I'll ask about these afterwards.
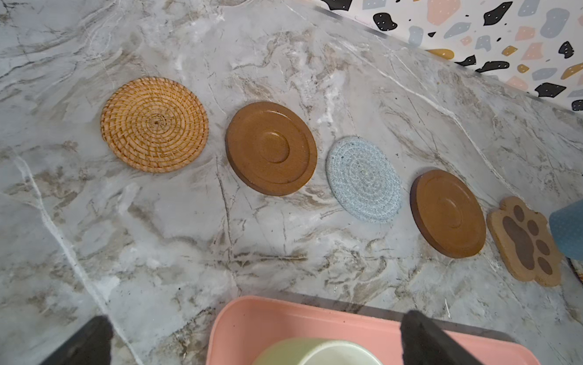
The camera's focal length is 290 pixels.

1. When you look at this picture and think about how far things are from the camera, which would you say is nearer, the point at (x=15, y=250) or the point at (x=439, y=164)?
the point at (x=15, y=250)
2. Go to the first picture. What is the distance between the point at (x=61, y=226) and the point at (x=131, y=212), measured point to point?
about 5.7 centimetres
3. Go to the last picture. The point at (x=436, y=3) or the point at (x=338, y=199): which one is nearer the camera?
the point at (x=338, y=199)
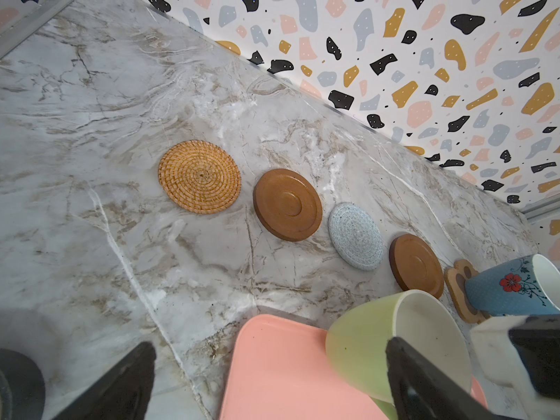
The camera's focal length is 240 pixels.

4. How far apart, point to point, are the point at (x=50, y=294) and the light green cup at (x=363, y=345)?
about 28.2 centimetres
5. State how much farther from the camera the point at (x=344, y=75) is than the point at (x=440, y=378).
about 43.9 centimetres
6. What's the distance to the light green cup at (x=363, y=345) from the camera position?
about 20.0 centimetres
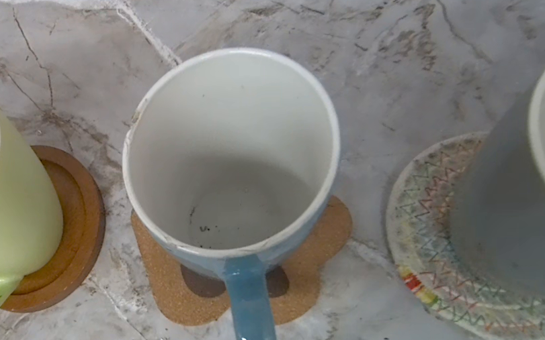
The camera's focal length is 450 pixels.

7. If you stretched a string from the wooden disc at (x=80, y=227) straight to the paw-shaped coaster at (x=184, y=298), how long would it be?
about 8.0 centimetres
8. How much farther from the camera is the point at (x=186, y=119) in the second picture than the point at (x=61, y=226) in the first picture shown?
11.7 centimetres
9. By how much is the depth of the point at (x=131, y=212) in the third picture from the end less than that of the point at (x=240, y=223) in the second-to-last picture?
5.4 centimetres
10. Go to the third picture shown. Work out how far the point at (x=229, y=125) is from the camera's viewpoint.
about 23.0 centimetres
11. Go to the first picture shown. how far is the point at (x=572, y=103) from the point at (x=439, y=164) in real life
about 48.0 centimetres
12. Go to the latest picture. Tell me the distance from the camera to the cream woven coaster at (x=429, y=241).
about 27.6 centimetres
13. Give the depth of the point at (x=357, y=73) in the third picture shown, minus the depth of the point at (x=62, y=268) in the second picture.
11.1 centimetres
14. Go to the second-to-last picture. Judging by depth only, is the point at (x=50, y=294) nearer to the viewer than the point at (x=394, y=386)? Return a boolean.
false
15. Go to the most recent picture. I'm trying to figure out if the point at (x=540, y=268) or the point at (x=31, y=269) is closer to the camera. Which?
the point at (x=540, y=268)
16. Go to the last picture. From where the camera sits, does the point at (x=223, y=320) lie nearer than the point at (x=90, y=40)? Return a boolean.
true
